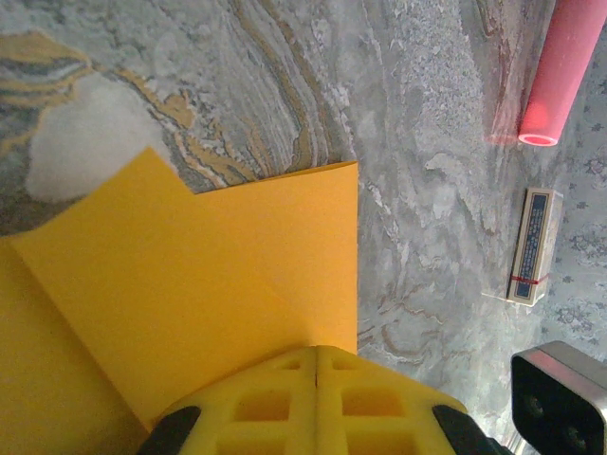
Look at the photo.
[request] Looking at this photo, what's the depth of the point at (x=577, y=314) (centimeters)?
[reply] about 56.6 centimeters
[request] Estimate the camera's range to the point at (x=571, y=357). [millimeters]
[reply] about 147 millimeters
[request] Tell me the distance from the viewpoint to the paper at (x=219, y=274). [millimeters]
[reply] about 68 millimeters
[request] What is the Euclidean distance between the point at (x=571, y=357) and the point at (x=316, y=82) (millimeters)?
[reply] about 148 millimeters
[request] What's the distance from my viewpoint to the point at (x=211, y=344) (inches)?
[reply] about 2.7 inches
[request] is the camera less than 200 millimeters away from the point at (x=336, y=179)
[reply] yes
